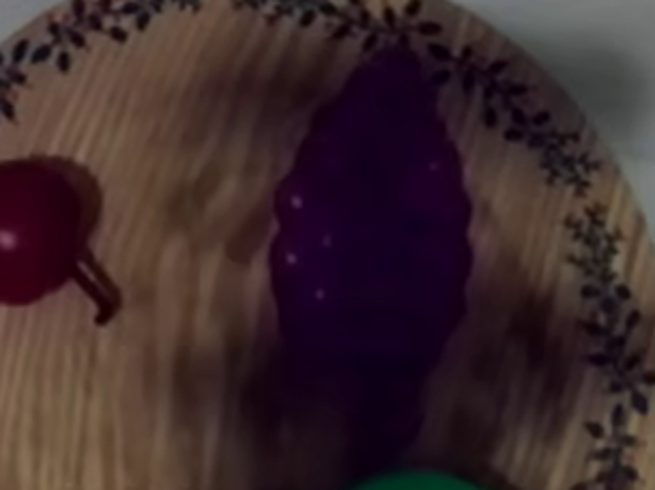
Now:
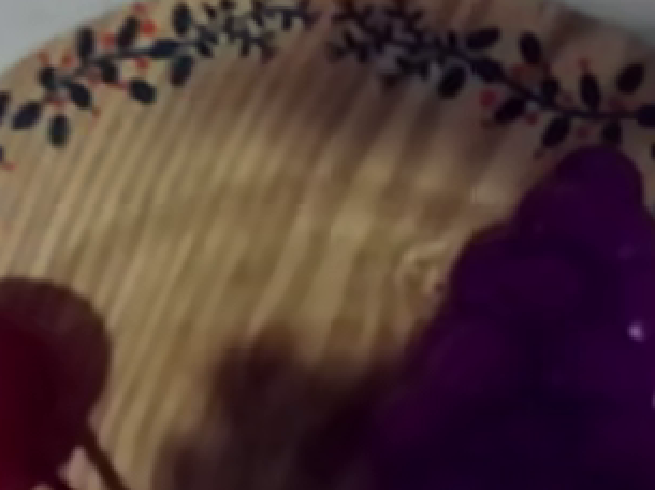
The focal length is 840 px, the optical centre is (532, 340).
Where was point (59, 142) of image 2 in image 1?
[64, 69]
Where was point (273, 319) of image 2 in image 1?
[206, 166]
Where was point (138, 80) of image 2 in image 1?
[115, 28]
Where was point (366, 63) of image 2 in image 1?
[256, 9]
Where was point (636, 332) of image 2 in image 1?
[419, 141]
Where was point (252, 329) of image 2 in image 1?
[193, 174]
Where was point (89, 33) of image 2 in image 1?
[80, 0]
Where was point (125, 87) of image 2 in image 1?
[107, 32]
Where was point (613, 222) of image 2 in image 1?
[401, 78]
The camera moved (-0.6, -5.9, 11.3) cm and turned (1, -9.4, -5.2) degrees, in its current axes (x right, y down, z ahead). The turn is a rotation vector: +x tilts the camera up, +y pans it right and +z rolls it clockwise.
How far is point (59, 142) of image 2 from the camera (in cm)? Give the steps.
In image 1: (64, 69)
Lens distortion: too large to triangulate
Estimated depth ≈ 16.4 cm
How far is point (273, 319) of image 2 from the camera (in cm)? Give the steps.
In image 1: (206, 166)
Lens distortion: too large to triangulate
Estimated depth ≈ 17.3 cm
